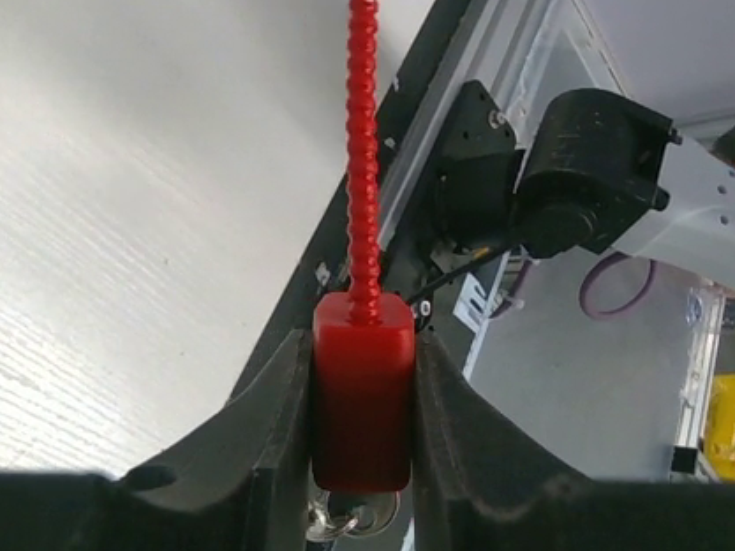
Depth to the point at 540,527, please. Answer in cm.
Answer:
Close to 4.3 centimetres.
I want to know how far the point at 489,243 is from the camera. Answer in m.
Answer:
Maybe 0.456 metres.
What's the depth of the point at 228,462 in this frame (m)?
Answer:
Roughly 0.079 metres.
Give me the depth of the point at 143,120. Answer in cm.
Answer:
32.5 centimetres.
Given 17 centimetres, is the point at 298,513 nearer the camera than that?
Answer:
yes
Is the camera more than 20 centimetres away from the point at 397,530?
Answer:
yes
